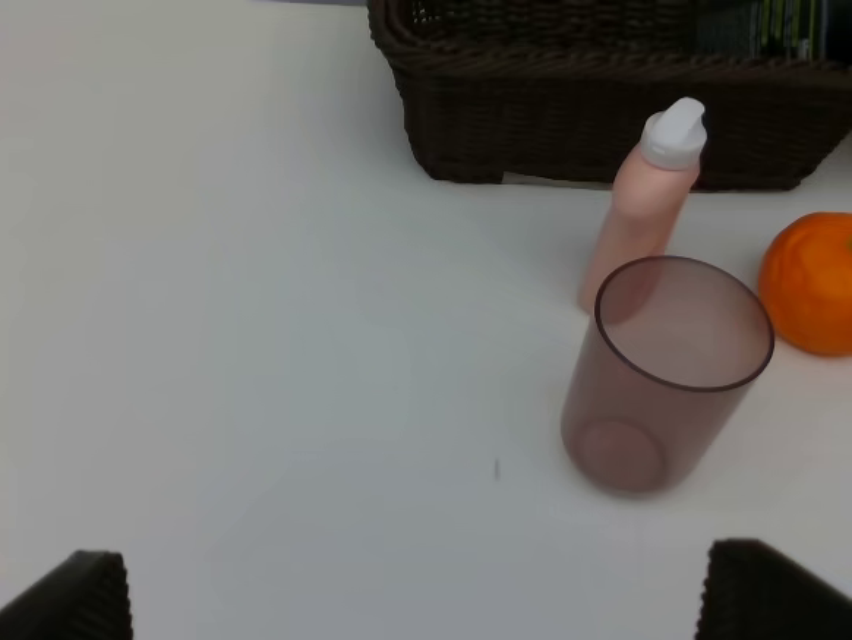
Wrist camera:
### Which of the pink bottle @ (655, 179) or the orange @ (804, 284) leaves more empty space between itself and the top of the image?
The orange

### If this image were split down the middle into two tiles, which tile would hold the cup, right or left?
Right

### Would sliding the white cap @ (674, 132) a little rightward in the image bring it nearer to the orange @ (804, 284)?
Yes

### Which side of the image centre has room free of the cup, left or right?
Left

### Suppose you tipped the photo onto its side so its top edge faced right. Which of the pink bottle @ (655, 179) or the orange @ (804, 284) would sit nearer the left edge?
The orange

